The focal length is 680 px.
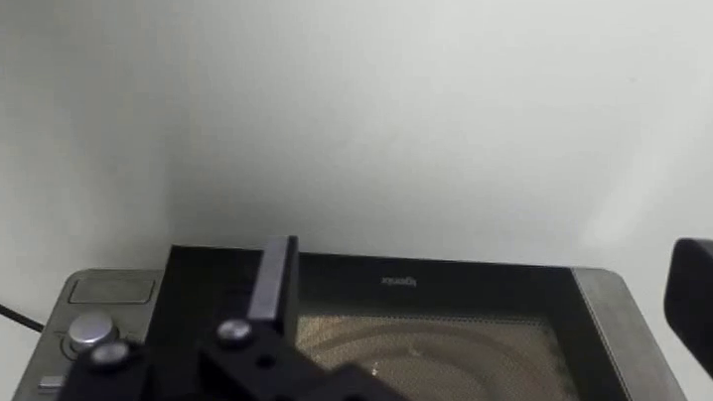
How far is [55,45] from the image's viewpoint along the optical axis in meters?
0.44

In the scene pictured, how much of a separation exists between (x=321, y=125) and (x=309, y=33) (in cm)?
7.1

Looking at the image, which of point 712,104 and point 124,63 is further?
point 712,104

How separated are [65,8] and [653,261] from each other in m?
0.50

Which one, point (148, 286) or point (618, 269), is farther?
point (618, 269)

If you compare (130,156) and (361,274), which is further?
(361,274)

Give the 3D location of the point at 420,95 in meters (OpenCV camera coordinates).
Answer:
(0.045, -0.074, 0.478)

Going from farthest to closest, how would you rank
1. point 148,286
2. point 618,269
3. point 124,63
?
point 618,269 > point 148,286 > point 124,63

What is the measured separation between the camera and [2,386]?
64.0 cm

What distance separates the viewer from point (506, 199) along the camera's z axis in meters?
0.54

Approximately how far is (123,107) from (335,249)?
0.20m

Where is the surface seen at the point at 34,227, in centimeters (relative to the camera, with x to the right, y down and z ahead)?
(-25.3, 2.1, 53.2)

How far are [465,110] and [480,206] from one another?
89 mm

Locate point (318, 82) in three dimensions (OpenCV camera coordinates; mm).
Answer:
(-27, -82, 469)

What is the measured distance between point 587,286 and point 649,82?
0.17m

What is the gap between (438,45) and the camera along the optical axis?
0.46 m

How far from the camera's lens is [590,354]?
485mm

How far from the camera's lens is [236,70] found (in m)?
0.46

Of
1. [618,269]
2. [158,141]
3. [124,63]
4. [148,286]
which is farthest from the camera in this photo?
[618,269]

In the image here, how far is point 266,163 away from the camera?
50.6 centimetres

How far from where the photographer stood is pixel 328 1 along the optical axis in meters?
0.43

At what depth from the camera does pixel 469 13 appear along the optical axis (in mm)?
444

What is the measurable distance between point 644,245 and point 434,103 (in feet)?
0.76
